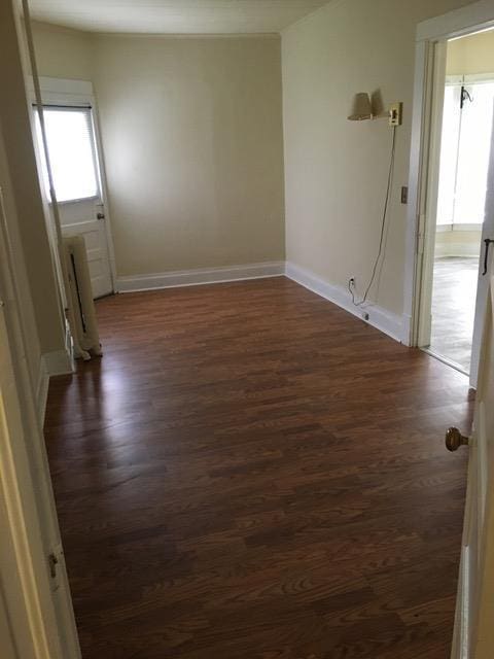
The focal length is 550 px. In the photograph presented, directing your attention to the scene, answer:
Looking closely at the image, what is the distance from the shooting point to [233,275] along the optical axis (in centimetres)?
675

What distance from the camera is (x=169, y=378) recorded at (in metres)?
3.91

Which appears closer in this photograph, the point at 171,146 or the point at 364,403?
the point at 364,403

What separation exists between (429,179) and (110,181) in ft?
11.8

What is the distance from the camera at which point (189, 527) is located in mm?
2338

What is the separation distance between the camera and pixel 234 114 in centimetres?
624

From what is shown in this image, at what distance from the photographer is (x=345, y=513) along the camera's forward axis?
2.38 meters

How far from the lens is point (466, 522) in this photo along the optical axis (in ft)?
3.90

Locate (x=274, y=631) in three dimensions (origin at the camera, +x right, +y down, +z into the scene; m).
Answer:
(0.09, 1.00, 1.82)

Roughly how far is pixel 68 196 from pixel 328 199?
2635 millimetres

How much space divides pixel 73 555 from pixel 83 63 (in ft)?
16.5

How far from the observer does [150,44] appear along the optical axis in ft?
19.0

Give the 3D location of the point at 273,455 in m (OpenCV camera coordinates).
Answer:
(0.14, 0.65, 2.85)

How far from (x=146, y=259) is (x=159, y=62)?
2129mm

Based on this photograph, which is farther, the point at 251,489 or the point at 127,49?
the point at 127,49

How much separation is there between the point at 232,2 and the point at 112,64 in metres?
1.73

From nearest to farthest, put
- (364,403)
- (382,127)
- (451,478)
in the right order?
(451,478), (364,403), (382,127)

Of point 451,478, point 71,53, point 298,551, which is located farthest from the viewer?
point 71,53

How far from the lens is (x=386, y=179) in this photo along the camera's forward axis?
4.30 meters

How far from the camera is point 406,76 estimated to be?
3855mm

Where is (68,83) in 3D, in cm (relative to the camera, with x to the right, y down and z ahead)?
(-174, -239, 534)

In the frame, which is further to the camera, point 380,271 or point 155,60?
point 155,60

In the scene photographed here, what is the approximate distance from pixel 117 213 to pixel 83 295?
2154mm
